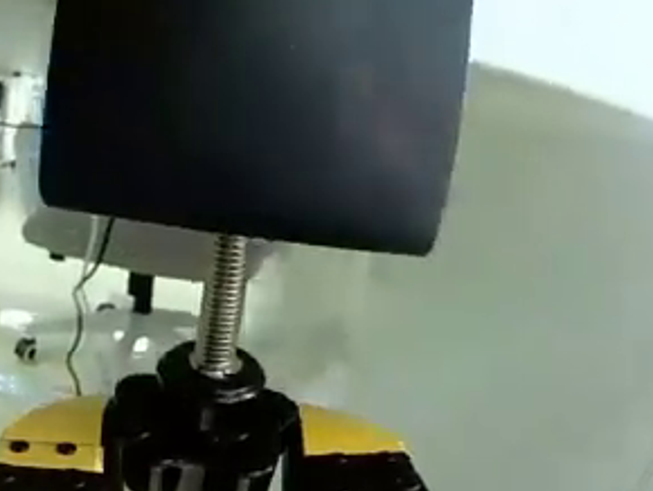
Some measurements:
Query: In this picture, how far from the camera is the black lobed knob @ x=197, y=438 in inches? Answer in a sentence.
Result: The black lobed knob @ x=197, y=438 sits about 3.4 in away.
Query: The threaded screw @ x=224, y=291 from the surface at x=201, y=73, distance in inches? Answer in a sentence.
Result: I get 1.7 in.
Query: Who's farther from the camera here, the threaded screw @ x=224, y=291 or the surface at x=280, y=356? Tell me briefly.
Result: Farther: the surface at x=280, y=356
Query: Depth to the surface at x=219, y=167, please. Report lengths in inches. Answer in a sentence.
Result: It's 2.4 in away.
Query: Which is at less depth: the surface at x=115, y=435 or the surface at x=262, y=208? Tell me briefly.
Result: Going with the surface at x=262, y=208.
